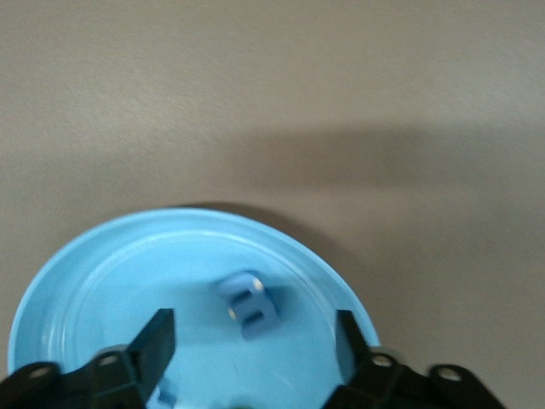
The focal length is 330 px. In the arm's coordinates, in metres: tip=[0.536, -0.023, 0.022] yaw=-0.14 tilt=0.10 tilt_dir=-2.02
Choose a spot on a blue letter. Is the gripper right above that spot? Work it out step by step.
Blue letter: at (247, 305)
Where the gripper would land: (257, 317)
Gap right in the picture ≈ -0.005 m
Gap up in the picture ≈ 0.007 m
Picture right, in the arm's axes = (cos(yaw), sin(yaw)) = (cos(-0.14), sin(-0.14)) = (0.990, -0.140)
Picture up, in the arm's axes = (-sin(yaw), cos(yaw)) = (0.140, 0.990)
Move = gap right · picture right + gap up · picture up = -0.005 · (0.990, -0.140) + 0.007 · (0.140, 0.990) = (-0.004, 0.008) m
Goal = tip + move = (0.536, -0.023) + (-0.004, 0.008) = (0.532, -0.015) m
Distance to move = √((-0.004)² + 0.008²) = 0.009 m
Lined up (within 0.02 m)? 0.009 < 0.02, so yes
